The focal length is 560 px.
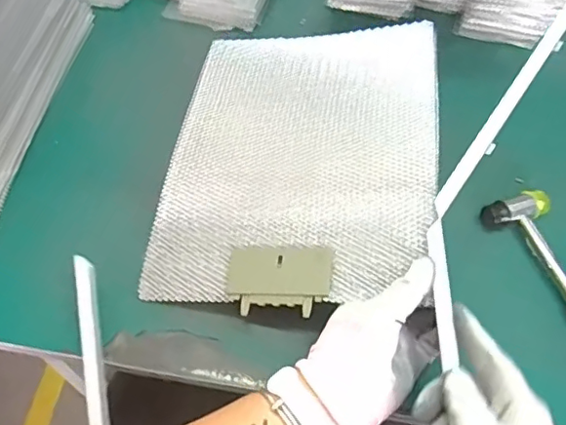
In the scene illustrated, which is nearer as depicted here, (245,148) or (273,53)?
(245,148)

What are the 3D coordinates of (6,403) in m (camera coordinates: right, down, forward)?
(-0.571, 0.394, 1.165)

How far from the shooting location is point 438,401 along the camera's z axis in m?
0.395

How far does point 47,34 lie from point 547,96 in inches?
21.41

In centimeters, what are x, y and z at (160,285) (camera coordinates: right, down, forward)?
(-10.6, 6.3, 49.1)

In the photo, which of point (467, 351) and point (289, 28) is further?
point (289, 28)

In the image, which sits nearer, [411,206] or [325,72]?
[411,206]

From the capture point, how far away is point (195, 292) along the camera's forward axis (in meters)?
0.481

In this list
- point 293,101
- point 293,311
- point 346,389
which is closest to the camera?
point 346,389

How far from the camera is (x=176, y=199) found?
1.715ft

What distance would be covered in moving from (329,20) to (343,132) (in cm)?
23.5

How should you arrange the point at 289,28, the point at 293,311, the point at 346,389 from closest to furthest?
the point at 346,389 < the point at 293,311 < the point at 289,28

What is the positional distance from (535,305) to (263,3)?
0.450 metres

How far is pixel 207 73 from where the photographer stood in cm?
61.4

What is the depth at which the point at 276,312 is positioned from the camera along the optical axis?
45.4 centimetres

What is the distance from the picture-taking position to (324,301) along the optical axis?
443mm

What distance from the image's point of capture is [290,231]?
48.1 cm

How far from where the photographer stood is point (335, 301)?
441 mm

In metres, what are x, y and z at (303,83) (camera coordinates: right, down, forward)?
(0.021, -0.133, 0.579)

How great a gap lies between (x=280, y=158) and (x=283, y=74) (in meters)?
0.116

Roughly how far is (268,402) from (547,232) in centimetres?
31.8

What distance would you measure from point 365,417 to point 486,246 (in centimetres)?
22.2

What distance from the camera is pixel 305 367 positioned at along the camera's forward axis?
0.397 m
